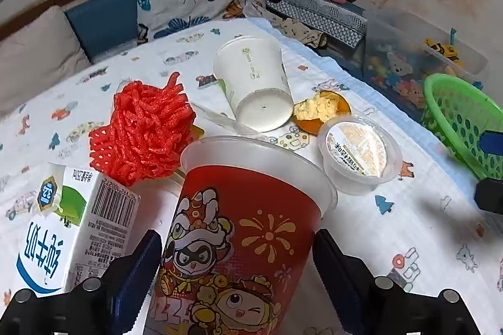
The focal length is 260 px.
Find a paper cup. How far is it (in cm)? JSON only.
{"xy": [257, 80], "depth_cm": 20.4}
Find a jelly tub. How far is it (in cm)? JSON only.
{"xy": [361, 150], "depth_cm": 18.3}
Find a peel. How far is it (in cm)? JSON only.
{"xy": [324, 109], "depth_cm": 22.4}
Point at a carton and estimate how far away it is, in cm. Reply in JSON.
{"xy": [70, 229], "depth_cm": 10.9}
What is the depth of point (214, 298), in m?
0.09
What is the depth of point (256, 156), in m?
0.11
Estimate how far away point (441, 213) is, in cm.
16.7
